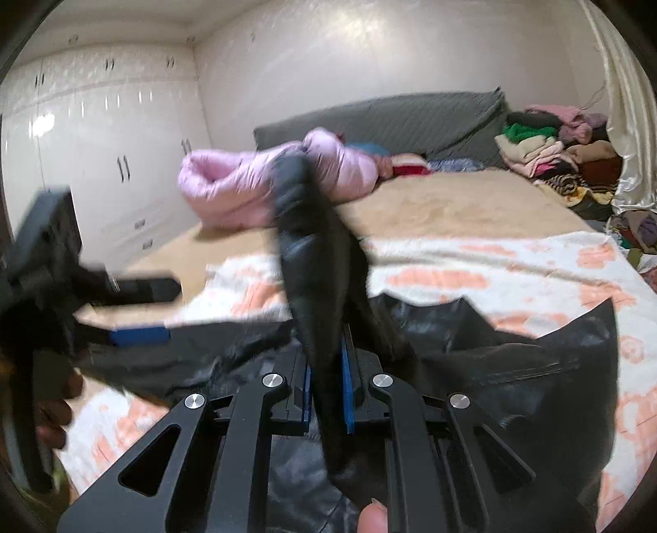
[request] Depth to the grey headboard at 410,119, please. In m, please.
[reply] 1.57 metres.
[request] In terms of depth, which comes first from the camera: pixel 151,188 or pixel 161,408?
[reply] Pixel 161,408.
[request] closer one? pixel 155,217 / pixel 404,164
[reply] Pixel 404,164.
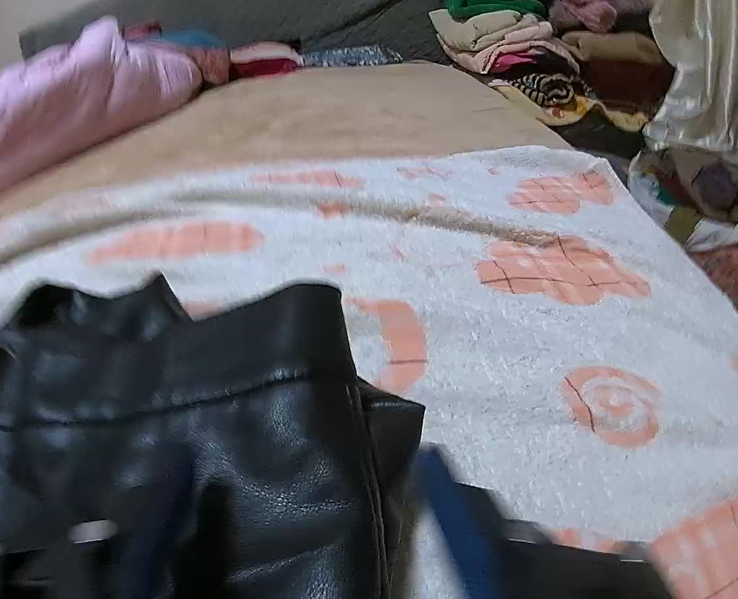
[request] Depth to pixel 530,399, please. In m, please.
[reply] 0.20 metres.
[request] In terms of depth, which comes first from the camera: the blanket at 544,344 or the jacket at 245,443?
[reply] The jacket.
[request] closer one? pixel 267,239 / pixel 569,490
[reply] Pixel 569,490.
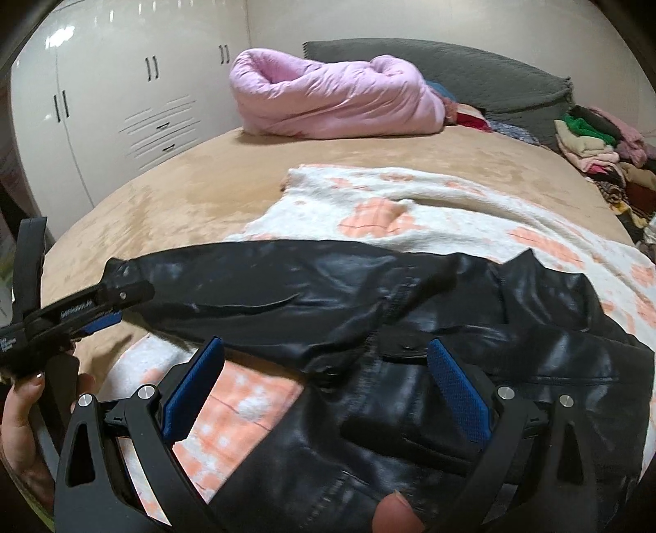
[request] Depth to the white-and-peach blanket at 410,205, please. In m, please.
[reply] 0.40 metres.
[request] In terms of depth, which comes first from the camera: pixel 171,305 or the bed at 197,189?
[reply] Pixel 171,305.
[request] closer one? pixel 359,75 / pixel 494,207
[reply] Pixel 494,207.
